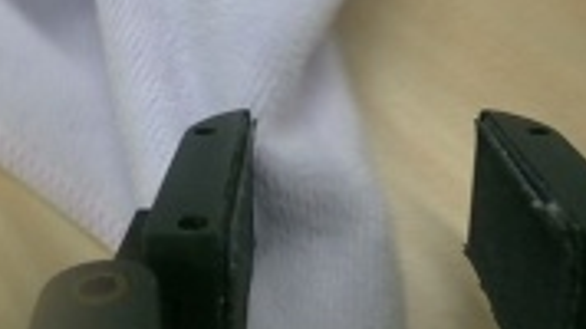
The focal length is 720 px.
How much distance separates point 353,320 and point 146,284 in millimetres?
41

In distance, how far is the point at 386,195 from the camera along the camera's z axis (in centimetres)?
12.7

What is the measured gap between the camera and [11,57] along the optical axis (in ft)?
0.49

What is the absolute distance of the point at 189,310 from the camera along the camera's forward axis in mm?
74

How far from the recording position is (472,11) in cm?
14.8

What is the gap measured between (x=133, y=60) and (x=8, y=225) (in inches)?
1.66

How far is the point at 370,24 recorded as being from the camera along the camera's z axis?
0.15 metres

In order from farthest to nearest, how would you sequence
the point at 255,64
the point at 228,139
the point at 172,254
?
the point at 255,64 → the point at 228,139 → the point at 172,254

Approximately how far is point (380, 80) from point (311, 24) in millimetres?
24

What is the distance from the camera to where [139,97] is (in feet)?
0.41

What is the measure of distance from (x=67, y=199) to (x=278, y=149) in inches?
1.64

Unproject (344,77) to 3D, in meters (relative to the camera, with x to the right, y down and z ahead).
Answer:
(0.010, -0.017, 0.141)

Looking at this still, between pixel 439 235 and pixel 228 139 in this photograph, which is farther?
pixel 439 235

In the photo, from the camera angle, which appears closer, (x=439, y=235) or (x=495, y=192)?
(x=495, y=192)

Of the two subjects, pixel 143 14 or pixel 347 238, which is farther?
pixel 143 14

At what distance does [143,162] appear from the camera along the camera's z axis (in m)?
0.12

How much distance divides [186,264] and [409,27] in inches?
3.63

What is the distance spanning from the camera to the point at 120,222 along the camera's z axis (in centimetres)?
12.0

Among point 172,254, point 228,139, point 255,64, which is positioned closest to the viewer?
point 172,254

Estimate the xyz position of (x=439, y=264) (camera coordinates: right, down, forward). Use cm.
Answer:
(2.6, 1.7, 12.6)

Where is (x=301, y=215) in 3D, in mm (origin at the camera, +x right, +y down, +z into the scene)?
(1, 8, 112)

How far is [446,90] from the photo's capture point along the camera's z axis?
14.2 cm

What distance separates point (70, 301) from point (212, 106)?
0.06m
